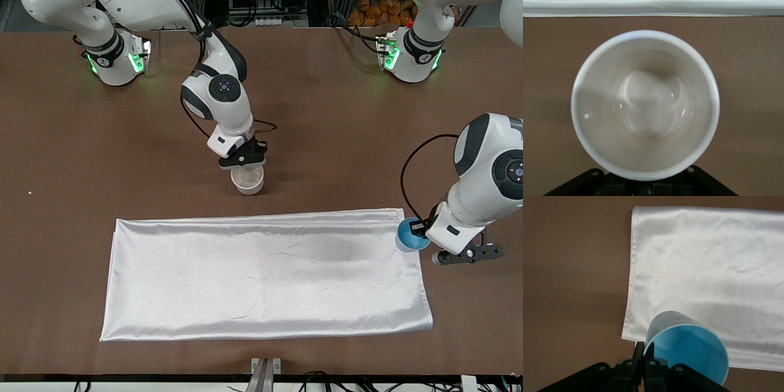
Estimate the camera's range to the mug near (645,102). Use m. 0.187
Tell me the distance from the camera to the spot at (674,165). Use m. 0.094
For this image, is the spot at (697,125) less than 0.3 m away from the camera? Yes.
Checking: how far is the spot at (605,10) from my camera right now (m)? 0.195
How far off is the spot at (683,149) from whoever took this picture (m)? 0.111
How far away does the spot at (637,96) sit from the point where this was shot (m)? 0.186
